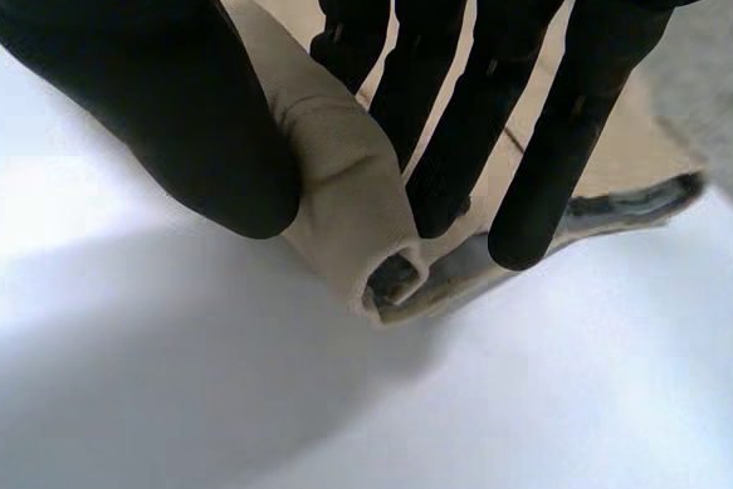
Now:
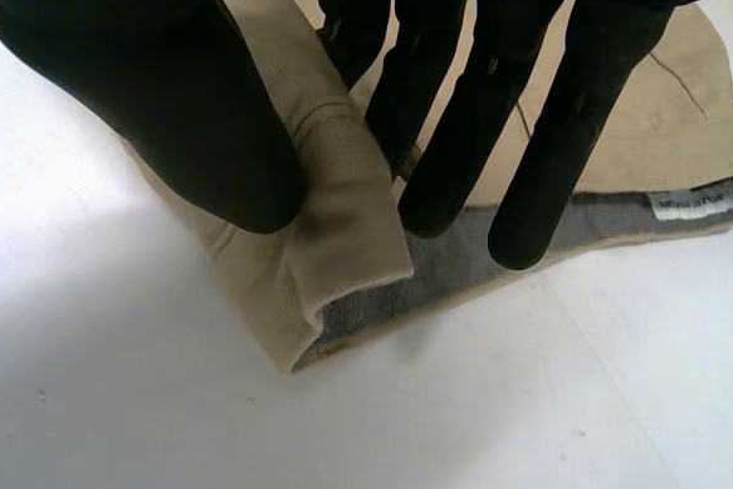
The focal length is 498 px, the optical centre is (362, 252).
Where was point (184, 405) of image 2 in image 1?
out of view
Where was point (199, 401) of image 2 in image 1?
out of view
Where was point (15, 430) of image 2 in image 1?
out of view
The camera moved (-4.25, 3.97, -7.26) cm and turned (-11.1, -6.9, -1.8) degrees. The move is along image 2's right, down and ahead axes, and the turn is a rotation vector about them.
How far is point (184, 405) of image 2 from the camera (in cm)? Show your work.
Match in image 1: out of view, so can't triangulate
Depth by eye ~ 13.8 cm
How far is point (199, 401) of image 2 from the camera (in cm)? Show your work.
Match in image 1: out of view, so can't triangulate
Depth by eye ~ 14.0 cm
